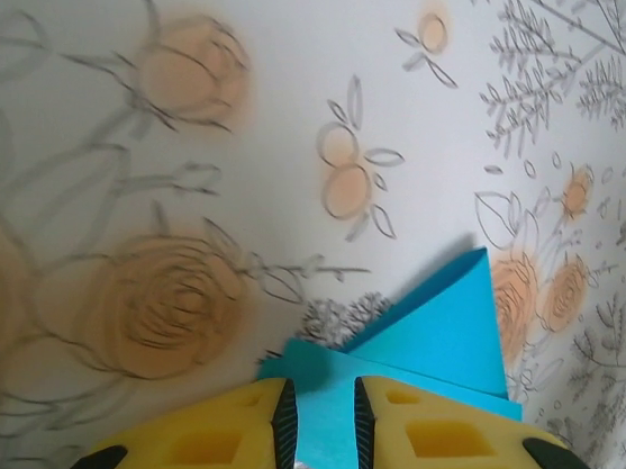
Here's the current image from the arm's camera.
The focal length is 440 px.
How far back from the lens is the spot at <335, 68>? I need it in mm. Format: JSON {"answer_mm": 87}
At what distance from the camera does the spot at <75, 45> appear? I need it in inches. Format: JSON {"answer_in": 2.4}
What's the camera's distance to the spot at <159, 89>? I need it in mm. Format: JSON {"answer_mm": 69}
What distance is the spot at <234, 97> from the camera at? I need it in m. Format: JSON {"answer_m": 0.076}
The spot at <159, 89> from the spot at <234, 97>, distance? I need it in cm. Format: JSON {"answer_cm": 1.3}
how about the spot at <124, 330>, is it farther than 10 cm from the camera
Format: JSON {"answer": false}
